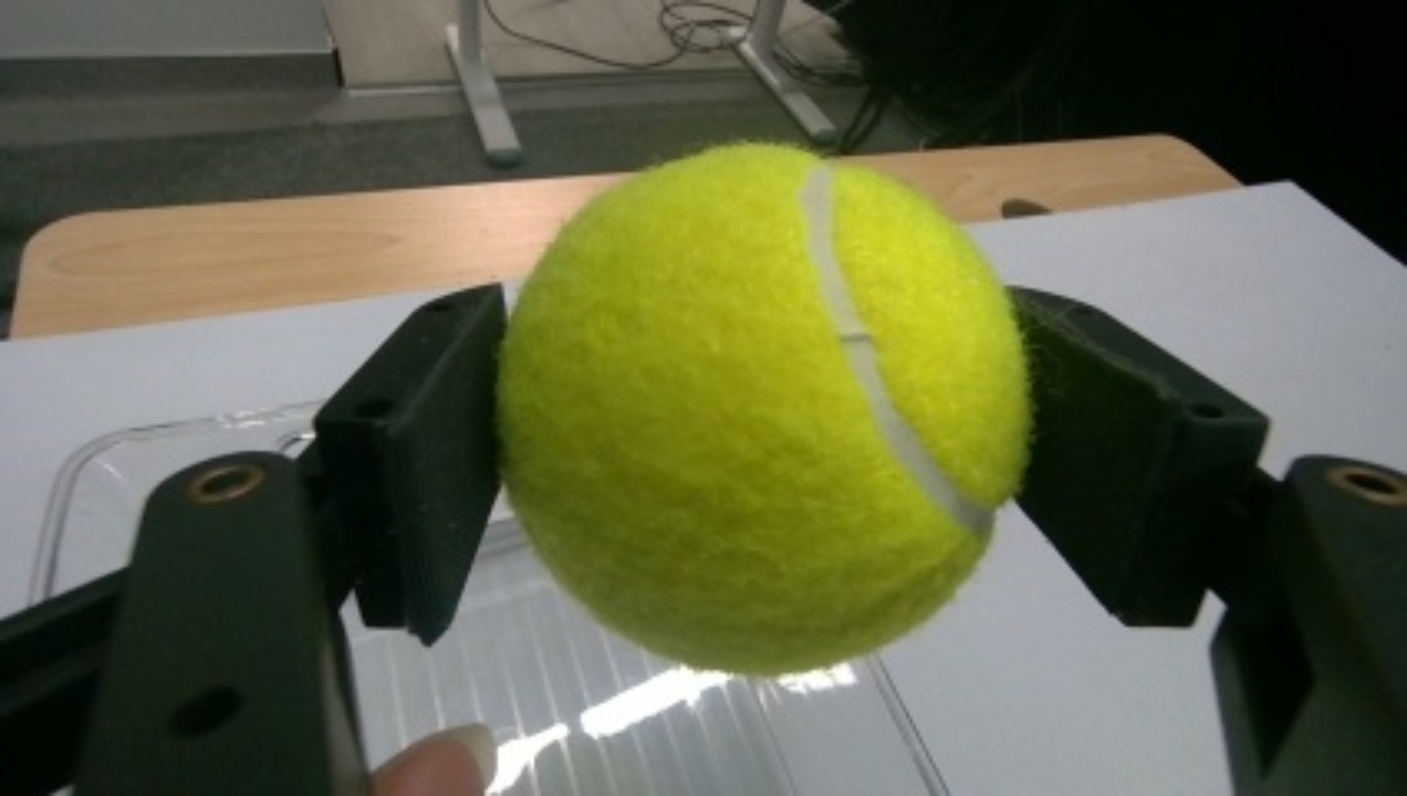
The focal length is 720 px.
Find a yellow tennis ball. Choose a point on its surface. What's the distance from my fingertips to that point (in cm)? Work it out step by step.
Where the fingertips would meet: at (735, 367), depth: about 10.8 cm
Yellow tennis ball: at (764, 406), depth: about 6.1 cm
Forward = object depth - fingertip depth = 6.1 - 10.8 = -4.7 cm
Right of the fingertips: about 0.0 cm
Down from the fingertips: about 0.5 cm
Total distance = sqrt(forward^2 + right^2 + down^2) = sqrt((-4.7)^2 + 0.0^2 + 0.5^2) = 4.7 cm
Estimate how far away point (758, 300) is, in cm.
6.2
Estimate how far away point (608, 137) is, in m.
1.660
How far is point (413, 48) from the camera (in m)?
1.719
